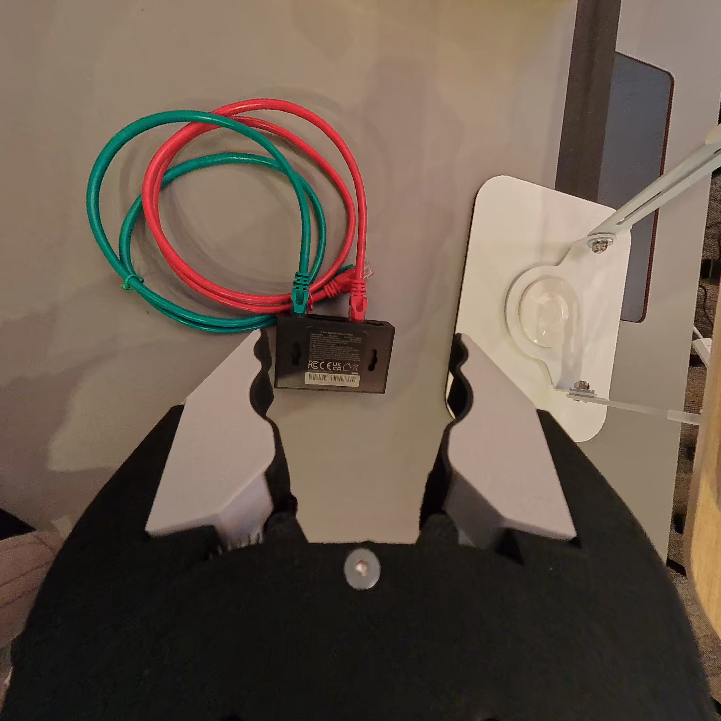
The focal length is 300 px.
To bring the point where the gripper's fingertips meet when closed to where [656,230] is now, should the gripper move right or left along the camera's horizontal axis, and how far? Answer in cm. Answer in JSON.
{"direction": "right", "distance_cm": 30.0}

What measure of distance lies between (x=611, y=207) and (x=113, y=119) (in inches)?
16.91

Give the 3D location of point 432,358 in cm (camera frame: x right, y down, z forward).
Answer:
(6.3, -0.2, 26.4)

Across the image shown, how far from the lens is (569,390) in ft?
0.868

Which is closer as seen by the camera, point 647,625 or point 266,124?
point 647,625

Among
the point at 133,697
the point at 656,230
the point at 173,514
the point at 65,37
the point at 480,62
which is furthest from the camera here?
the point at 656,230

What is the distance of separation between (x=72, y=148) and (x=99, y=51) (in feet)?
0.237

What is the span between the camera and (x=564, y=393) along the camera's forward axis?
0.930ft

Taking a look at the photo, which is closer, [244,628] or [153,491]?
[244,628]

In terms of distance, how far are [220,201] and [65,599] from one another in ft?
0.817

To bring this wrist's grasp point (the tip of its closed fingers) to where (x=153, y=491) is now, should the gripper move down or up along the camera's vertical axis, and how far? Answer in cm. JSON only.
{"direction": "down", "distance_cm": 4.3}

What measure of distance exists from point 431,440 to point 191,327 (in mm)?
215

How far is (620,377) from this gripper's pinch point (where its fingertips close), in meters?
0.299

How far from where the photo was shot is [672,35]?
1.005ft

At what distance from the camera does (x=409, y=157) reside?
0.258 m

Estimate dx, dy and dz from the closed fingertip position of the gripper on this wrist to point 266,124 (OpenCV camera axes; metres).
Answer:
(-0.071, -0.162, 0.074)

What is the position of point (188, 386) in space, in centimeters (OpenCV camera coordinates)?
(-12.9, 2.0, 22.8)

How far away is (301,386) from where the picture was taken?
0.724ft

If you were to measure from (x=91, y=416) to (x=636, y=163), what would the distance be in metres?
0.529

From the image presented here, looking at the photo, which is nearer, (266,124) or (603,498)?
(603,498)

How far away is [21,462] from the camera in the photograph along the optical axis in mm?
208

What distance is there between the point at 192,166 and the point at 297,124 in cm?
8.8

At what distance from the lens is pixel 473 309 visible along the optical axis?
0.266 meters

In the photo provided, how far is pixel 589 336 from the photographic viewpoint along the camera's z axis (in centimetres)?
28.8

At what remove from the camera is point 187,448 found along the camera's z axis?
0.075 meters

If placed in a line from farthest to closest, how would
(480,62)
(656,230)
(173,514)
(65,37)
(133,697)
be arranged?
1. (656,230)
2. (480,62)
3. (65,37)
4. (173,514)
5. (133,697)

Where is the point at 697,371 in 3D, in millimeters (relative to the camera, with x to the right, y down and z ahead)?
(1378, 44, 1237)
